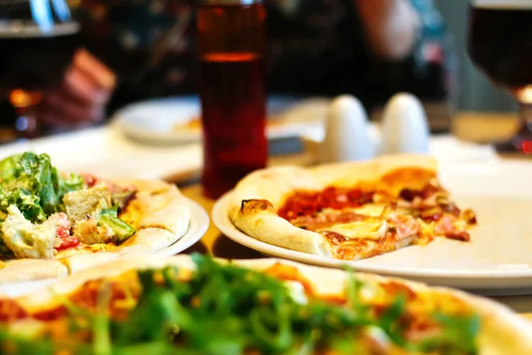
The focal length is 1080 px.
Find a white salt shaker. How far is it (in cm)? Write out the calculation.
Pixel: (346, 132)
Edges: (344, 161), (348, 95)
Apparent span = √((348 − 344)² + (161 − 95)²) = 66 px
Real span ≈ 6.7 cm
Depth = focal length × real span ÷ apparent span = 1080 × 6.7 ÷ 66 = 109.6 cm
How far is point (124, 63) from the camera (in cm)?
175.5
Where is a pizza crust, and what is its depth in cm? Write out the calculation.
Pixel: (316, 179)
Edges: (230, 218), (435, 161)
Apparent span = √((435 − 230)² + (218 − 161)²) = 213 px
Real span ≈ 19.1 cm
Depth = focal length × real span ÷ apparent span = 1080 × 19.1 ÷ 213 = 96.8 cm
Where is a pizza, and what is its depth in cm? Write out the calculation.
Pixel: (350, 208)
Edges: (230, 208), (471, 209)
Apparent span = √((471 − 230)² + (209 − 208)²) = 241 px
Real span ≈ 20.6 cm
Depth = focal length × real span ÷ apparent span = 1080 × 20.6 ÷ 241 = 92.3 cm
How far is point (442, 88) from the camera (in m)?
1.661
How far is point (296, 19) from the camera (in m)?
1.815
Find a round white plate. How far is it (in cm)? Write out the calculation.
Pixel: (189, 108)
Edges: (113, 122), (325, 112)
Apparent span = √((325 − 113)² + (122 − 112)²) = 212 px
Real span ≈ 26.3 cm
Depth = focal length × real span ÷ apparent span = 1080 × 26.3 ÷ 212 = 134.0 cm
